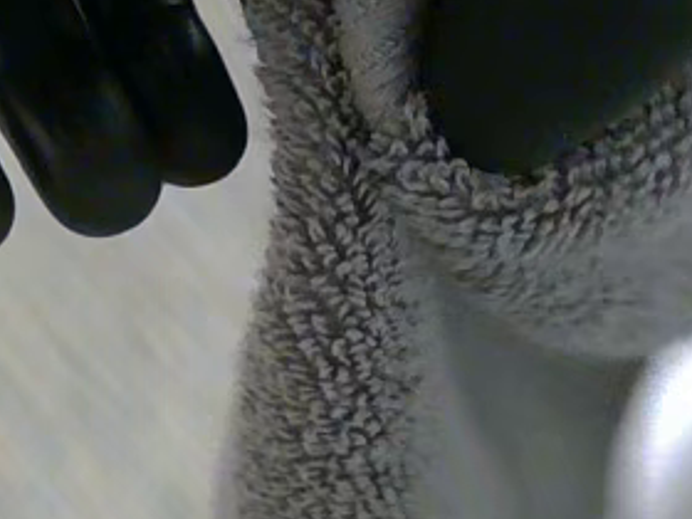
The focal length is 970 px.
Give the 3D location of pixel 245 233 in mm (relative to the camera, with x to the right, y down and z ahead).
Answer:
(-61, -16, 581)

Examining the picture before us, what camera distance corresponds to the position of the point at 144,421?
564mm

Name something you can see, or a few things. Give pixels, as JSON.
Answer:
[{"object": "grey towel", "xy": [357, 389]}]

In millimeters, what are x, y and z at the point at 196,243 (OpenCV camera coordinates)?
(-90, -10, 572)

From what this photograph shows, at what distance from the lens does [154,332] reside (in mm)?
565

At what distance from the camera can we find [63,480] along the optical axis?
1.803ft

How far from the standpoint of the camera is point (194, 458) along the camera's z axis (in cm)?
57.3

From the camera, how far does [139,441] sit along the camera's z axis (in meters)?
0.563

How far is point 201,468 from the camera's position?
0.575m

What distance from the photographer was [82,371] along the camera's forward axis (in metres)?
0.552

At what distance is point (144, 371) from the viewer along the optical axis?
563 mm
